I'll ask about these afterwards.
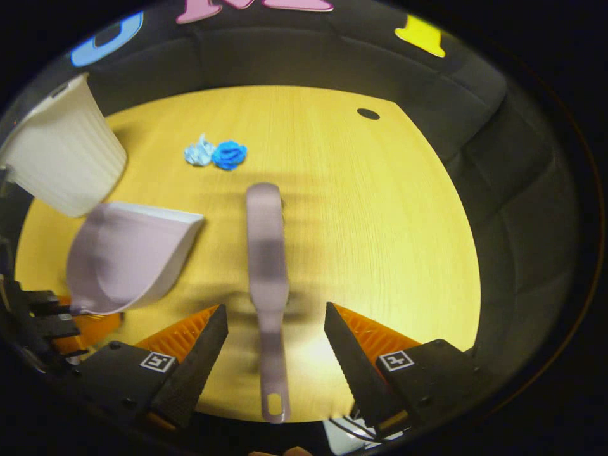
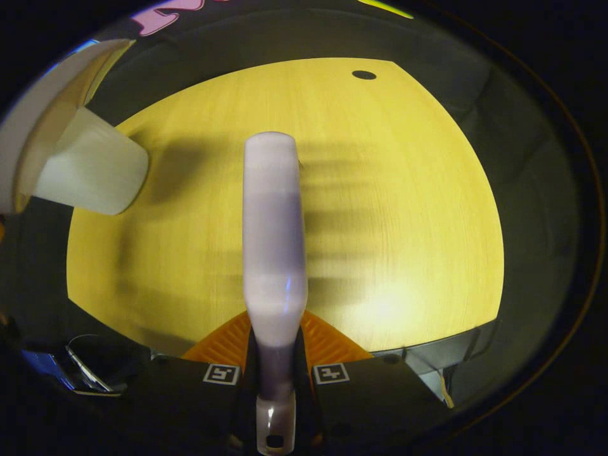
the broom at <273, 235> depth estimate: 9.7 cm
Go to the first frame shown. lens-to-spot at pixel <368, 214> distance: 23.1 cm
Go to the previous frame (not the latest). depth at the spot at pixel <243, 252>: 19.0 cm
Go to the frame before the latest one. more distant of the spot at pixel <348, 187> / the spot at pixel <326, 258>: The spot at pixel <348, 187>
